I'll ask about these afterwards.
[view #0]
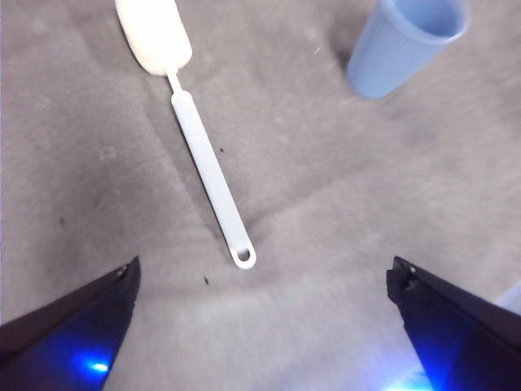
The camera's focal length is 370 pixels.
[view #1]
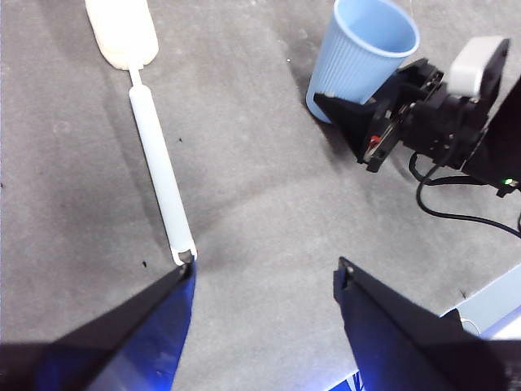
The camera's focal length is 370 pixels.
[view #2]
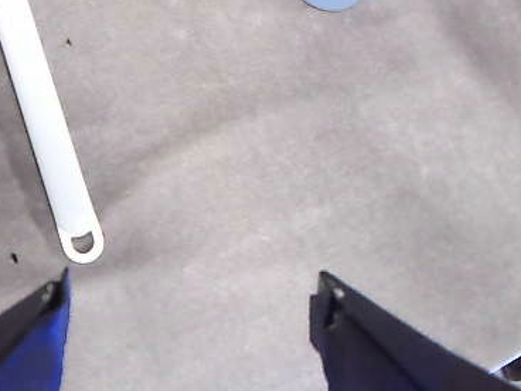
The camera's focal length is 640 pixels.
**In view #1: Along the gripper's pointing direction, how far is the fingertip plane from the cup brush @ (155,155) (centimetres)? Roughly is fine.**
around 20 centimeters

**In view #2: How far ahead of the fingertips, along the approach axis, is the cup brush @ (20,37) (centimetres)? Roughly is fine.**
around 22 centimeters

